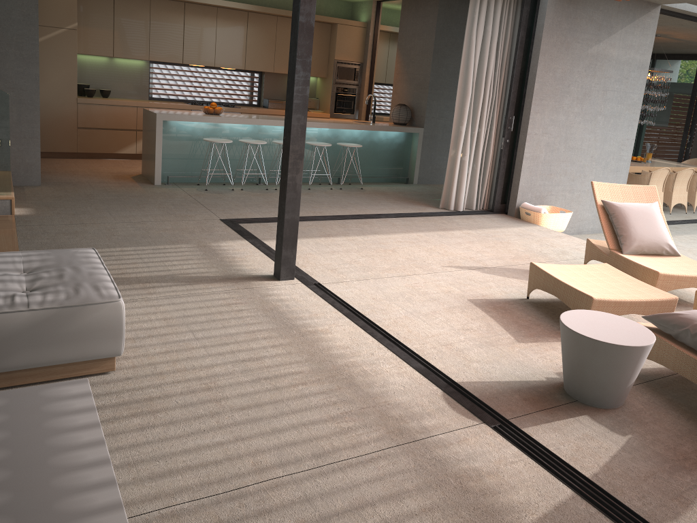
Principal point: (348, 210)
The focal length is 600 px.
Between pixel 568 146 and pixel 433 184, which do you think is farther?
pixel 433 184

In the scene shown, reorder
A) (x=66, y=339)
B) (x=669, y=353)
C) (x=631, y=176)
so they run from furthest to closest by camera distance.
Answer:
1. (x=631, y=176)
2. (x=669, y=353)
3. (x=66, y=339)

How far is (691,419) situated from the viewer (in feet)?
10.2

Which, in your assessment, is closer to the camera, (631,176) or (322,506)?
(322,506)

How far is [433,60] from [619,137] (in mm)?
2932

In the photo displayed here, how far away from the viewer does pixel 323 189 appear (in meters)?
8.43

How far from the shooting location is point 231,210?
667 cm

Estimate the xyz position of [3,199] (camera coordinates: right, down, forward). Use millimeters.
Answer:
(-3187, -103, 5561)

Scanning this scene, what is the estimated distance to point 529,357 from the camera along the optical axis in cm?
365

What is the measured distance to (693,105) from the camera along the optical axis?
14.8m

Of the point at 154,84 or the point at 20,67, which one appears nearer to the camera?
the point at 20,67

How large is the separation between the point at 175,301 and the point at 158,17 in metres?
6.70

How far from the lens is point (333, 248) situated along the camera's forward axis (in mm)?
5600

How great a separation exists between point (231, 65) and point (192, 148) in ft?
8.74

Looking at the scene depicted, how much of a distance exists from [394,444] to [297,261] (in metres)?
2.64

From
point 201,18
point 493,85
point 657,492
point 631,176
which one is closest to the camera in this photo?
point 657,492

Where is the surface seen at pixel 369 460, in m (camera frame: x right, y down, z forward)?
(0.09, 1.03, 2.48)

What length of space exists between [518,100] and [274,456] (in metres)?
6.33

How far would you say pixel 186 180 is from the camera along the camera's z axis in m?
7.97

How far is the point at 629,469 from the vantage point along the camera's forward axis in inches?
103

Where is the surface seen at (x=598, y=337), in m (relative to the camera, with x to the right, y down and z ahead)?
(1.26, 0.64, 3.03)

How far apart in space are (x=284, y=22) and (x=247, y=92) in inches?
56.3

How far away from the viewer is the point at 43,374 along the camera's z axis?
2.80 metres
